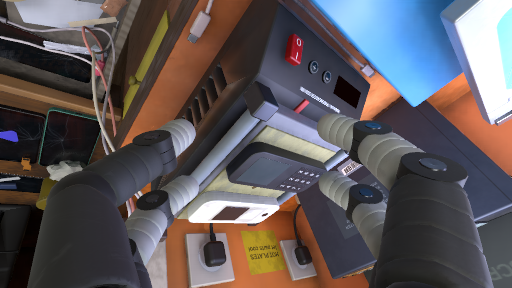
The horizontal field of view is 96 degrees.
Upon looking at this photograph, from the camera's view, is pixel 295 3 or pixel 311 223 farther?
pixel 311 223

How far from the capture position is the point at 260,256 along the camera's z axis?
0.477m

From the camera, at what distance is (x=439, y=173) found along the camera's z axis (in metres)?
0.069

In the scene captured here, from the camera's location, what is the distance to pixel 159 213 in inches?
4.54

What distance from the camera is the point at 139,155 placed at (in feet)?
0.299

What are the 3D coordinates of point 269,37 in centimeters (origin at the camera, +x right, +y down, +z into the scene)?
(0.9, -7.5, 16.3)

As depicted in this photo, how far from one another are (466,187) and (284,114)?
26.5 cm

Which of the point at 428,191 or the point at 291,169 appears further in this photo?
the point at 291,169

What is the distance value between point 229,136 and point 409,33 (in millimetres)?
158

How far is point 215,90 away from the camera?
21.3cm

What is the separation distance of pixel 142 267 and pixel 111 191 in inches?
1.37

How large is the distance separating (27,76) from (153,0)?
0.265m

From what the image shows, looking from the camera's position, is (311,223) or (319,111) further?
(311,223)

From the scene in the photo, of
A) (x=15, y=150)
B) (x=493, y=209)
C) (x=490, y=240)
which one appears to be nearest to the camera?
(x=493, y=209)

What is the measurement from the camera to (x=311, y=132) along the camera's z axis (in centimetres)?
20.6

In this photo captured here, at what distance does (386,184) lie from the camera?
0.084m

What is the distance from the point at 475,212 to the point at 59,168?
676mm

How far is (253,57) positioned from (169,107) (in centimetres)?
13.2

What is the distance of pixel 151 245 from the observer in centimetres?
10.4

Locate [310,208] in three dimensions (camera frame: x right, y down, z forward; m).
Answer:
(0.102, 0.121, 0.436)

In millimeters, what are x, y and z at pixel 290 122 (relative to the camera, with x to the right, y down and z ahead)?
(28, -17, 187)

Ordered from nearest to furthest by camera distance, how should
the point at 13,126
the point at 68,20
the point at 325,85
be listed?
1. the point at 325,85
2. the point at 68,20
3. the point at 13,126

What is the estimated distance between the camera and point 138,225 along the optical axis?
0.345ft
